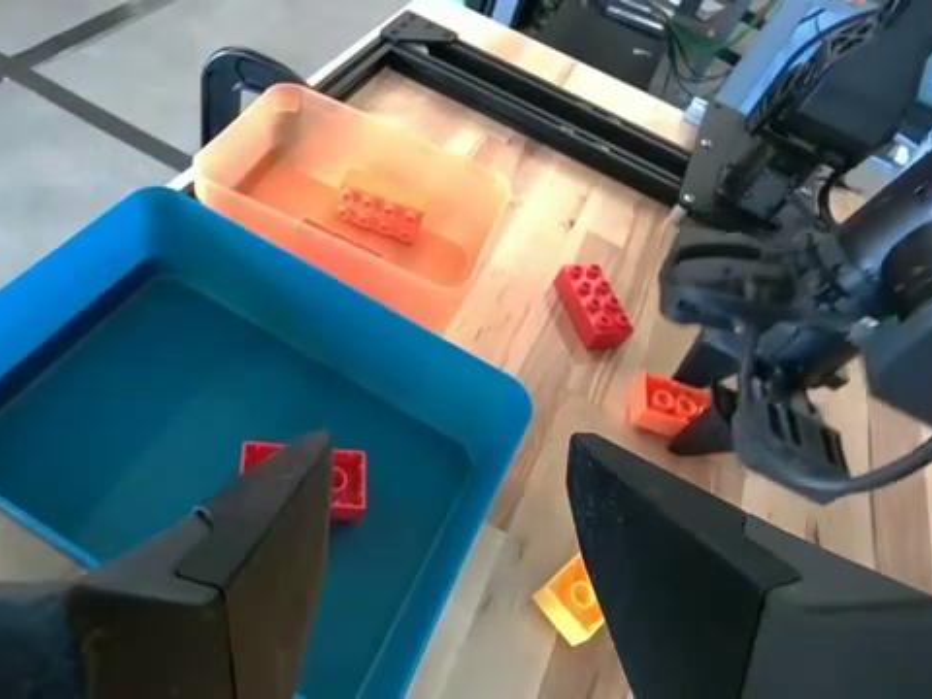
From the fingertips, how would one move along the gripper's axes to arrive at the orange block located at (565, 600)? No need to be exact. right 3 inches, down 7 inches, forward 6 inches
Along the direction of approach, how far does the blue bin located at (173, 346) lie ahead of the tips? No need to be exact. 10 inches
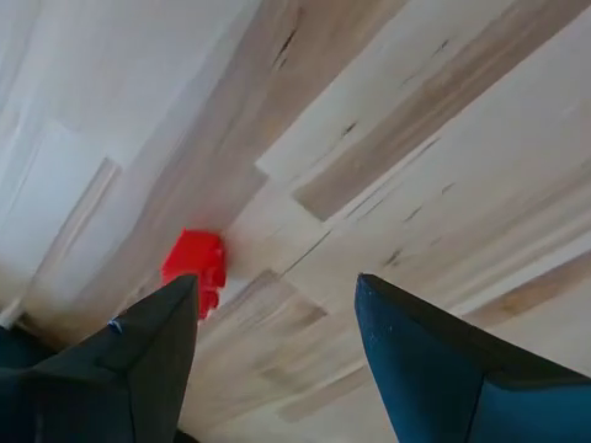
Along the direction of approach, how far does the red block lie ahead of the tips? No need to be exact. 3 inches
